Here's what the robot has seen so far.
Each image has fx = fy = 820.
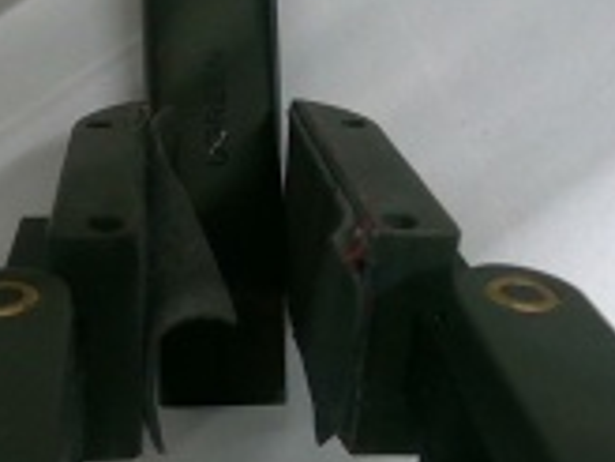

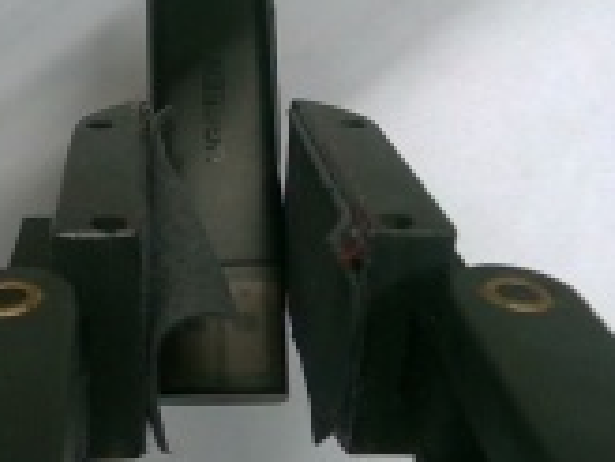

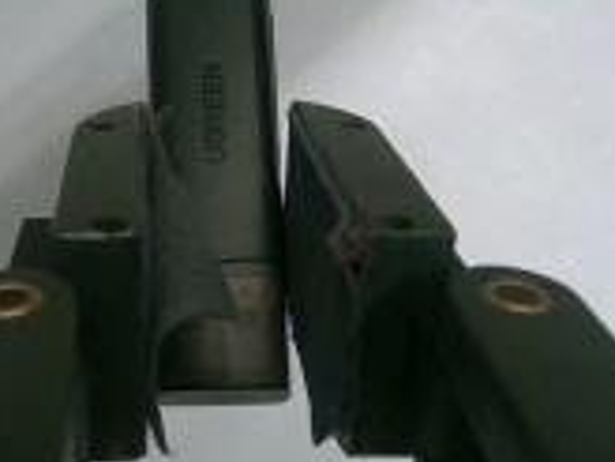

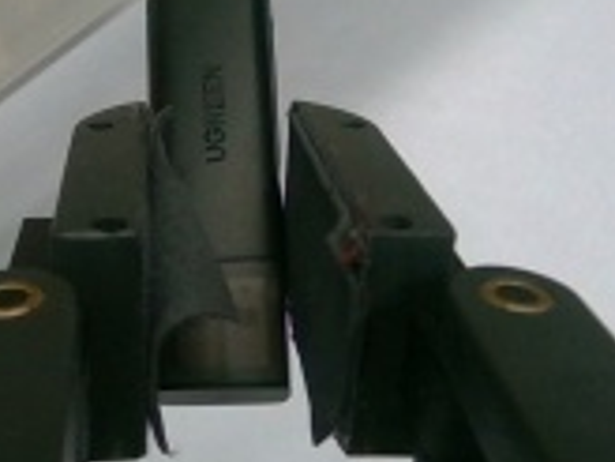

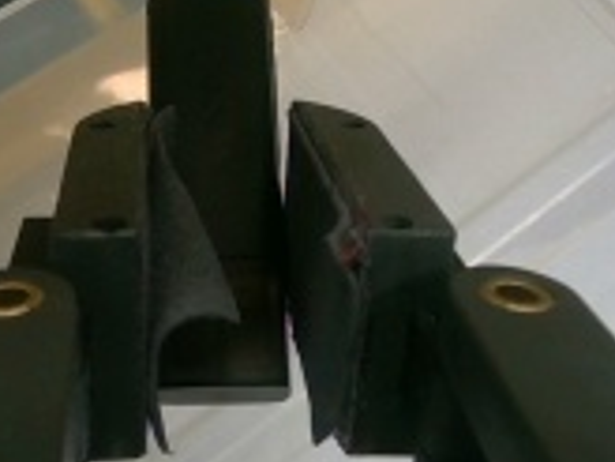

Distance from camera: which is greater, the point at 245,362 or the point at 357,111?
the point at 357,111
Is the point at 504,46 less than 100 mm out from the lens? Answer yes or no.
no
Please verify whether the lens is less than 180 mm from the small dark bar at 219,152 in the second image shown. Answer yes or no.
yes
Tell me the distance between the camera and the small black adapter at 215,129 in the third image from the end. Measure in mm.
105 mm
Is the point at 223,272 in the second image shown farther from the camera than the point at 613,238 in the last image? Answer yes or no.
no
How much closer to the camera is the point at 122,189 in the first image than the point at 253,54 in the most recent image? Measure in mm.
35 mm
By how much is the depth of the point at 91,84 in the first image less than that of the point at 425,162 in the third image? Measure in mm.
75 mm
